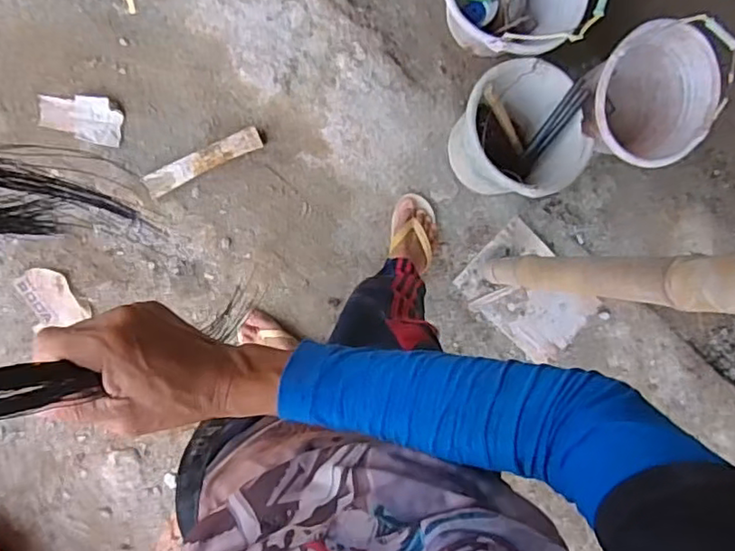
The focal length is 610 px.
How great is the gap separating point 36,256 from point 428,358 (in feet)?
3.724

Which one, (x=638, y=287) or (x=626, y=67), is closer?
(x=638, y=287)

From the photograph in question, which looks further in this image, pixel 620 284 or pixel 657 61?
pixel 657 61

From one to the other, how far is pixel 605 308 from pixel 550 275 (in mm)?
493

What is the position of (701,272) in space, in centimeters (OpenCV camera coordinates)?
(35.5, -0.2, 66.4)

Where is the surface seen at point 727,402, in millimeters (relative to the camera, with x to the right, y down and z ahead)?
(874, 312, 1497)

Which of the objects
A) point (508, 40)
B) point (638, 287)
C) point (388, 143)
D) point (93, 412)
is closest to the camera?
point (93, 412)

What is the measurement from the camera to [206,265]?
132.3cm

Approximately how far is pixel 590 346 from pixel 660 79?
1.983 ft

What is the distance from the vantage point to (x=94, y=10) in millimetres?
1262

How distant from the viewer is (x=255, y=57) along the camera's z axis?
1302 millimetres

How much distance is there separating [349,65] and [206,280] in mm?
551

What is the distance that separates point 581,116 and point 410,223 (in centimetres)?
40.4

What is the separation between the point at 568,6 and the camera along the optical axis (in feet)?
4.234

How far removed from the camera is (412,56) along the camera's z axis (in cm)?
137.1

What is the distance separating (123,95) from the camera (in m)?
1.280

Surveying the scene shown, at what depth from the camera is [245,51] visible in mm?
1301

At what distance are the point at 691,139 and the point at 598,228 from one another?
0.855 feet

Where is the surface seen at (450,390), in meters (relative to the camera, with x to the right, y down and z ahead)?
(0.052, 0.073, 0.383)

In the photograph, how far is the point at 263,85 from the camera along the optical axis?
1.304 meters

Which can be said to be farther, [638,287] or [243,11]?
[243,11]

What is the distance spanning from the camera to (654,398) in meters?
1.477

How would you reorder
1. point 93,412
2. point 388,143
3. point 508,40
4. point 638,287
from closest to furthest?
point 93,412, point 638,287, point 508,40, point 388,143
